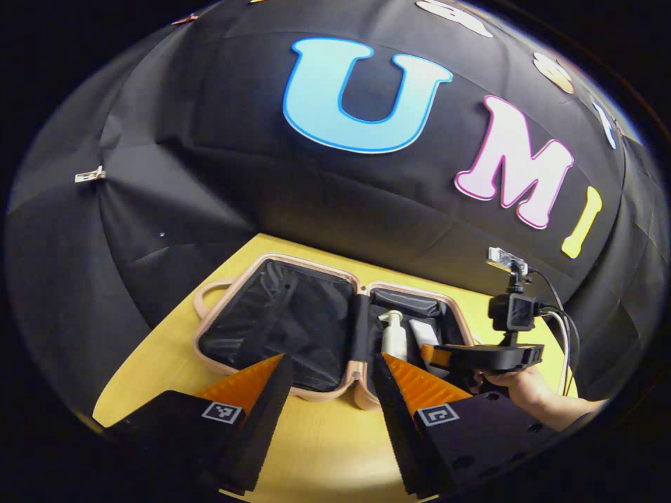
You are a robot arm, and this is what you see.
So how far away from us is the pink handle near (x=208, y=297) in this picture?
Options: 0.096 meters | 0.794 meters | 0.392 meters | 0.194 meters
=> 0.392 meters
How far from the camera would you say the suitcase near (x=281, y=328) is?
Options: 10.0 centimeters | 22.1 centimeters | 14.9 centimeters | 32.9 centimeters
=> 32.9 centimeters
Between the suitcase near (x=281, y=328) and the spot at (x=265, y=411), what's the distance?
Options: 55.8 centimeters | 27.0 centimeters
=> 27.0 centimeters
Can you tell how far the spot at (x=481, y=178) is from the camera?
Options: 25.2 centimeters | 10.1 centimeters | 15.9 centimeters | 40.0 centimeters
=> 40.0 centimeters
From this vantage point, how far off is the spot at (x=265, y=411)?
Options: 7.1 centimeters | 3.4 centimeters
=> 7.1 centimeters
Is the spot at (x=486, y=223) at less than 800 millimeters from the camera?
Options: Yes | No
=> Yes
